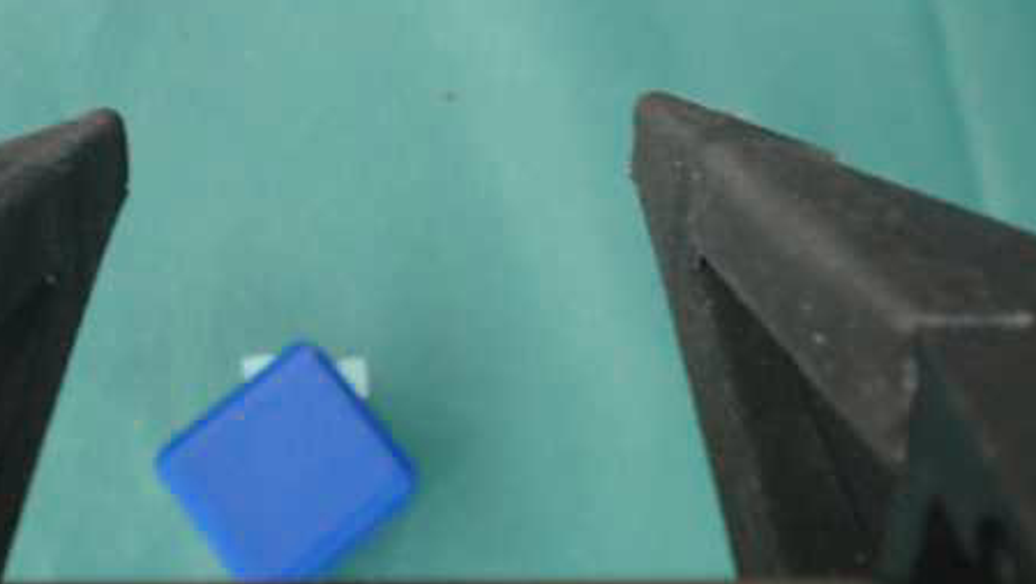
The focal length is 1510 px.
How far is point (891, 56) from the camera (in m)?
0.361
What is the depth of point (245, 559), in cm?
27.2
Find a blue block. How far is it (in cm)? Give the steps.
Position in the image: (289, 462)
Edge pixels: (208, 536), (368, 411)
Apparent span = sqrt((368 - 208)**2 + (536 - 411)**2) = 203 px
True span ~ 3.7 cm
Depth = focal length * true span / apparent span = 1510 * 3.7 / 203 = 27.5 cm
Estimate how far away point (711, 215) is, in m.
0.127
